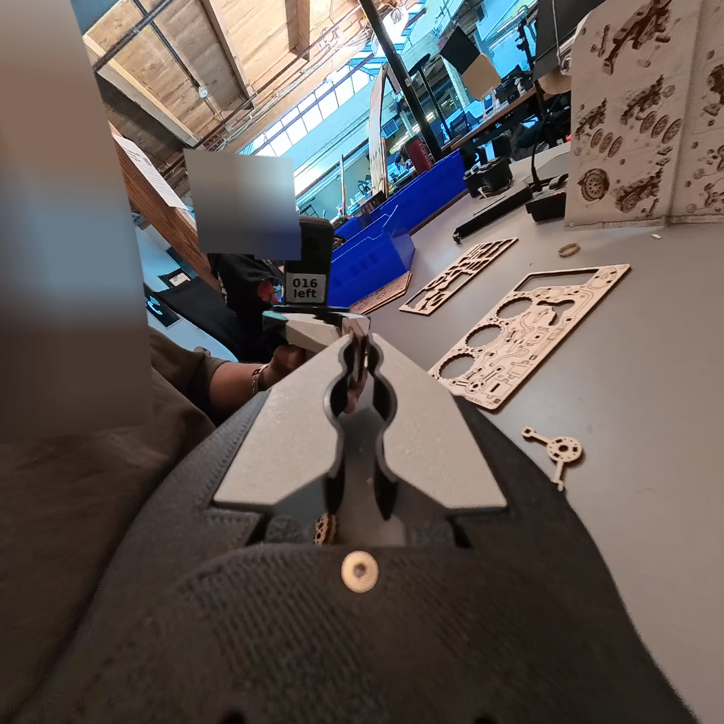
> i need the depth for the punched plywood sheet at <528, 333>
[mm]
247 mm.
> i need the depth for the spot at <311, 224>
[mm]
272 mm.
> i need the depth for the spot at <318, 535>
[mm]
207 mm.
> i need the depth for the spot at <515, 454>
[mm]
75 mm.
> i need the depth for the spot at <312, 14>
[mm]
4110 mm.
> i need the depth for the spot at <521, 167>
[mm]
720 mm.
